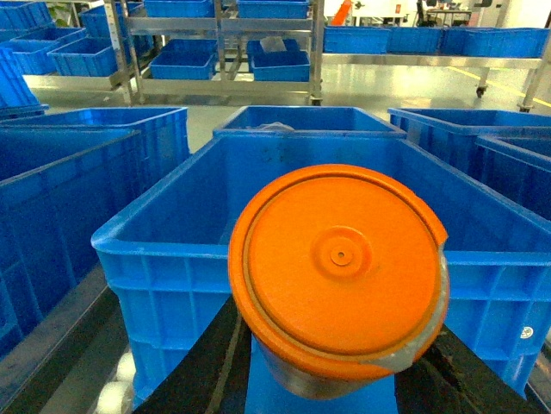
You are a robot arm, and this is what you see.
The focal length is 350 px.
From what you can see, is the orange cap at (339, 263) too wide to fit between fingers opened to 0.022 meters? Answer yes or no.

Yes

Should the crate at (301, 152) go down or up in the frame in order to reach the orange cap at (339, 263)?

Down

To reach the orange cap at (339, 263), which is stationary, would the crate at (301, 152) move closer to the camera or farther from the camera?

Closer

